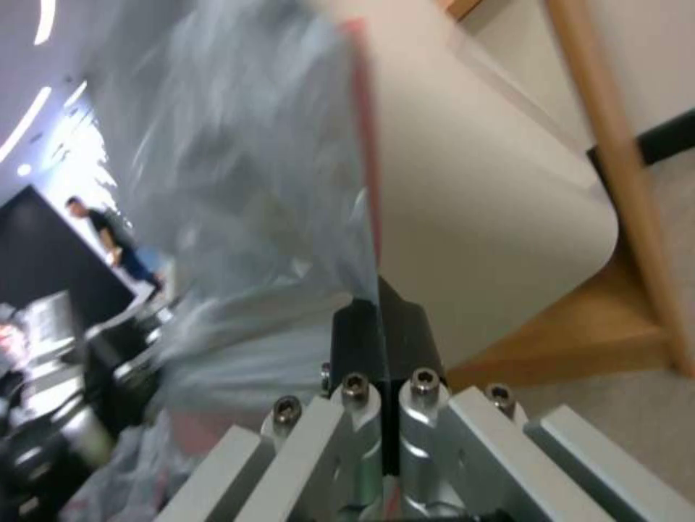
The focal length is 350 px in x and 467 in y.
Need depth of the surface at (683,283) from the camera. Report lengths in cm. 50 centimetres.
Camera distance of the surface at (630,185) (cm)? 38 centimetres.
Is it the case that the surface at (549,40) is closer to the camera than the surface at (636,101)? Yes.
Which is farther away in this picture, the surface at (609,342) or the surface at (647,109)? The surface at (647,109).
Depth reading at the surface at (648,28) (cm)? 59 centimetres.
